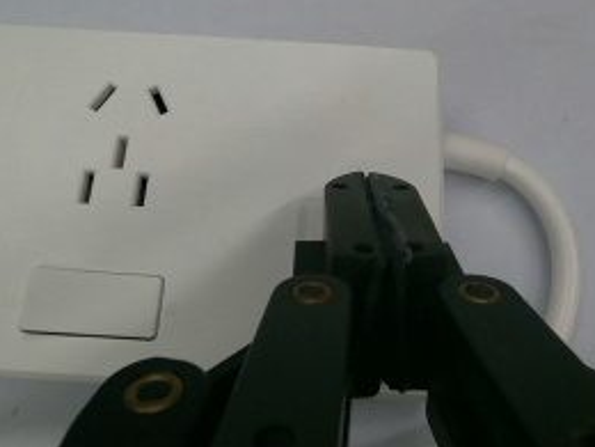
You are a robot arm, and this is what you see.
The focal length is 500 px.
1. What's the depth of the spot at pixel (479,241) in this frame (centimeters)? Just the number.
13.3
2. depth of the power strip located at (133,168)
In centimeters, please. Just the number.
11.9
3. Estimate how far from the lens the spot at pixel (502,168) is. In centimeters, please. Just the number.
12.9
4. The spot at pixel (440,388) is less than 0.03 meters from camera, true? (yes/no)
No
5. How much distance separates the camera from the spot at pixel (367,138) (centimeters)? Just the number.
11.8
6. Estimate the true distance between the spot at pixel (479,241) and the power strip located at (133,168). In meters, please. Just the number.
0.091
